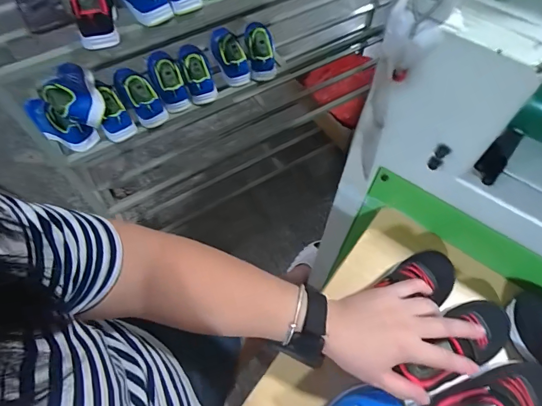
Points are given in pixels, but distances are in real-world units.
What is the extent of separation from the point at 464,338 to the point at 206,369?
13.63 inches

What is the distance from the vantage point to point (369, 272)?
0.52m

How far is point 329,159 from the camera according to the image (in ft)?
4.73

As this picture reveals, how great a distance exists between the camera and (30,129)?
2.329ft

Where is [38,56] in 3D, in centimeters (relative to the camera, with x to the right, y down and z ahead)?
(-41.0, -25.9, 63.5)

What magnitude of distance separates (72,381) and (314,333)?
22.5cm

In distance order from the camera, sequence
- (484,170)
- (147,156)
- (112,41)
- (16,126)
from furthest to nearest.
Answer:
(147,156) → (16,126) → (112,41) → (484,170)

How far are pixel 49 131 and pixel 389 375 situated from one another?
0.82m

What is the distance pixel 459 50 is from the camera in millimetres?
335

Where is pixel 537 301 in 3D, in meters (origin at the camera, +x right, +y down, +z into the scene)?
(0.348, 0.129, 0.469)

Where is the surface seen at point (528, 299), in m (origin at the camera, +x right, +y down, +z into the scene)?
(0.339, 0.128, 0.473)

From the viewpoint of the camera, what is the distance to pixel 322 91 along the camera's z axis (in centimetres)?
133.8

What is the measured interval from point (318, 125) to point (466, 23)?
42.89 inches

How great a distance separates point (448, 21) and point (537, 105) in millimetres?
141

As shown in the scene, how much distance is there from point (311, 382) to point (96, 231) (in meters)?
0.31

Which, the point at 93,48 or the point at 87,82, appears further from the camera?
the point at 87,82

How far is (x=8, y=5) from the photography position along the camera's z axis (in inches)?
27.78

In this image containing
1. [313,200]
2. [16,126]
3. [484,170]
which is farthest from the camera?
[313,200]

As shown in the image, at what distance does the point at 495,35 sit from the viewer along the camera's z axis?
32.9 centimetres

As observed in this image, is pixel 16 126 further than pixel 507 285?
Yes

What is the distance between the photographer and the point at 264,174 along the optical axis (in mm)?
1387

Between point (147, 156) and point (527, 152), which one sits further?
point (147, 156)

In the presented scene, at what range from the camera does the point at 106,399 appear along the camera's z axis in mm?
249
